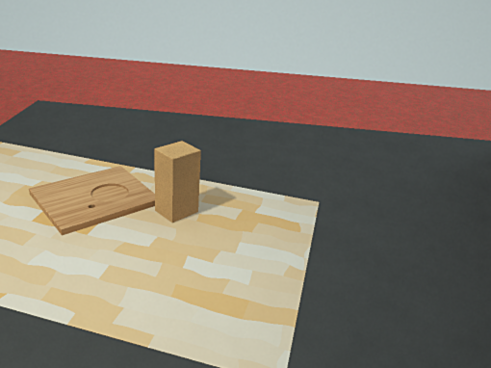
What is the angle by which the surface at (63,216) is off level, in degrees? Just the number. 0
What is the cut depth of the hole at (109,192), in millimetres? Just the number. 4
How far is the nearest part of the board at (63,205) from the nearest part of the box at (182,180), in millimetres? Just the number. 10
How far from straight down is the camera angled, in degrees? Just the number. 62
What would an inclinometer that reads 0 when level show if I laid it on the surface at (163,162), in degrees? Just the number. 90
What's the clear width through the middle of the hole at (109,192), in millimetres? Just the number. 50
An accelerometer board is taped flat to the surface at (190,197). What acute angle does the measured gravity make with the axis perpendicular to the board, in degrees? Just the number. 90
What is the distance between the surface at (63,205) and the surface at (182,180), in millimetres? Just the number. 159
